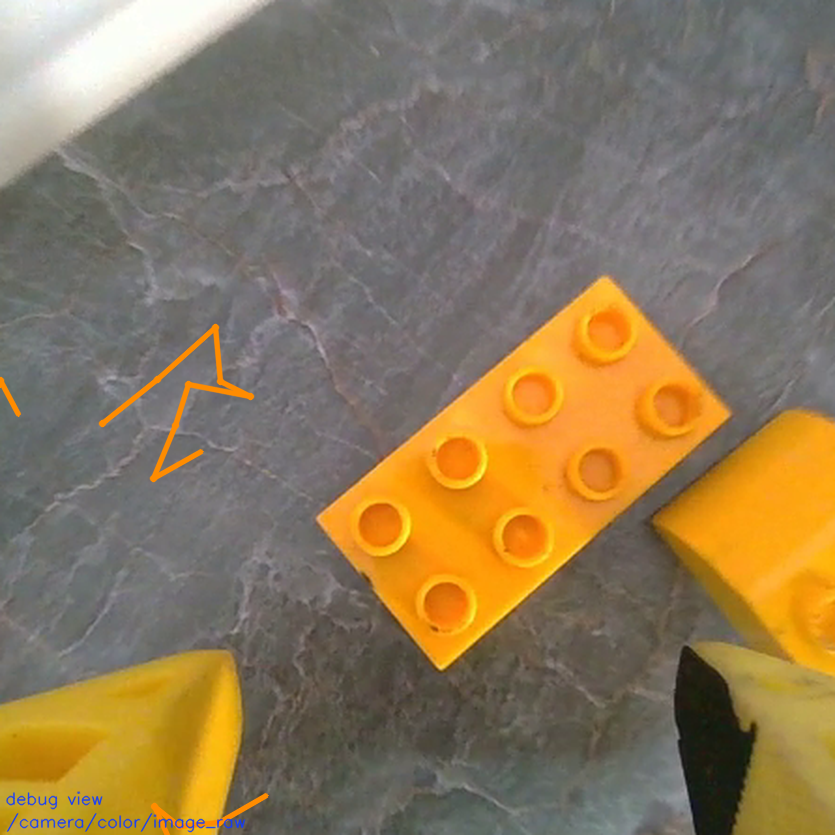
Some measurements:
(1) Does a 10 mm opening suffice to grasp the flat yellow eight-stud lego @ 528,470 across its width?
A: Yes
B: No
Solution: B: No
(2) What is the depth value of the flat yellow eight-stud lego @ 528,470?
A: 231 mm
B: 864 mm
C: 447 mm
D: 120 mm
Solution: D: 120 mm
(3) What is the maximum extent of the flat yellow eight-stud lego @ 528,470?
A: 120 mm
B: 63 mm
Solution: B: 63 mm
